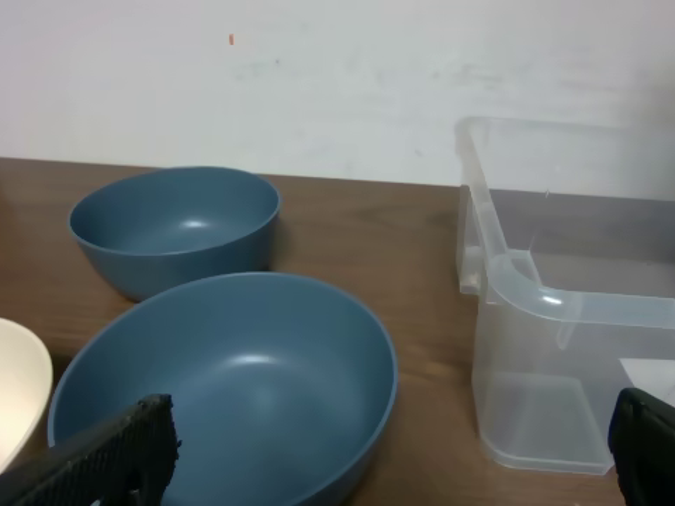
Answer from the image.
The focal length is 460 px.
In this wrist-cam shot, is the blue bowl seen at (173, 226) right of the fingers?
no
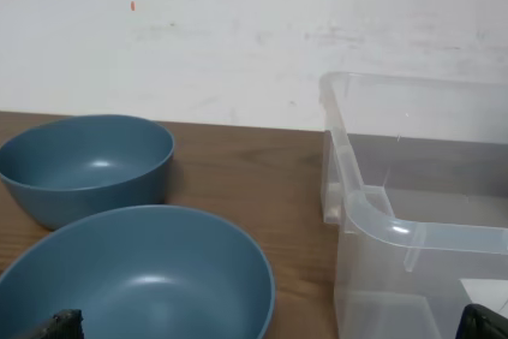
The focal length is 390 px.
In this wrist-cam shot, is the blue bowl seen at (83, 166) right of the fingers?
no
